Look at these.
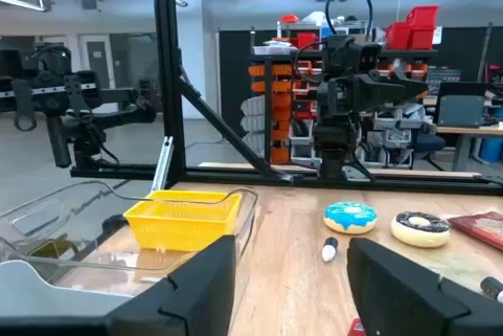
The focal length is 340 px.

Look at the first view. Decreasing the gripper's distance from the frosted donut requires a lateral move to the right.
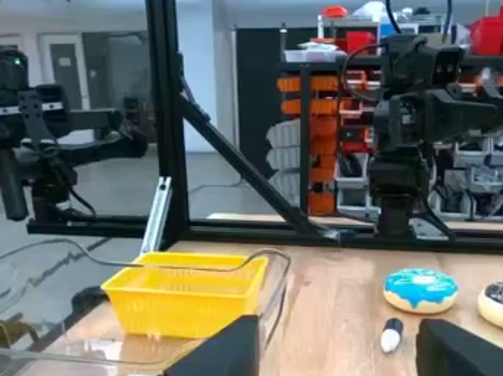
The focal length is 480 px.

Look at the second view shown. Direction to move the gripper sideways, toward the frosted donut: right.
